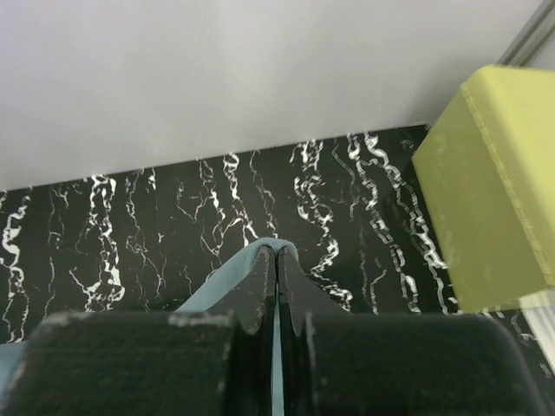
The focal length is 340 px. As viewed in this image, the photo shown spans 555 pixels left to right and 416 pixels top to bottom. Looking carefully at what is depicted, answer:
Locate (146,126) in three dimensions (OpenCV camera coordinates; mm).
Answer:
(-192, -123, 485)

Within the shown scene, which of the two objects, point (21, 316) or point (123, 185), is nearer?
point (21, 316)

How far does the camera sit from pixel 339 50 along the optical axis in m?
0.44

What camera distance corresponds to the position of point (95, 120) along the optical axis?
451 mm

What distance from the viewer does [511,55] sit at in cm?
50.6

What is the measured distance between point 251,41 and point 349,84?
17.1 cm

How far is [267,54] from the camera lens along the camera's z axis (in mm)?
420

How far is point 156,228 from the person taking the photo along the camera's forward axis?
1.721ft

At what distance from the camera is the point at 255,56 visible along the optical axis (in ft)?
1.38

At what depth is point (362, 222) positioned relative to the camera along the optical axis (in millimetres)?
545

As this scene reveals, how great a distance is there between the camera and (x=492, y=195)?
1.335 ft

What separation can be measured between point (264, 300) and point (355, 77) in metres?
0.47

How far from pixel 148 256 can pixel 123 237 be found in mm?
52

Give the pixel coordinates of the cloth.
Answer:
(218, 281)

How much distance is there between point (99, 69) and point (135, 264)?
0.874 feet

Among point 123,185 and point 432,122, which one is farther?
point 432,122

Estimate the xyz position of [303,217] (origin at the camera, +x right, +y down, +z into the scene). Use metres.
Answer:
(0.035, 0.009, 0.544)

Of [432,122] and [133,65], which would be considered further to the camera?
[432,122]
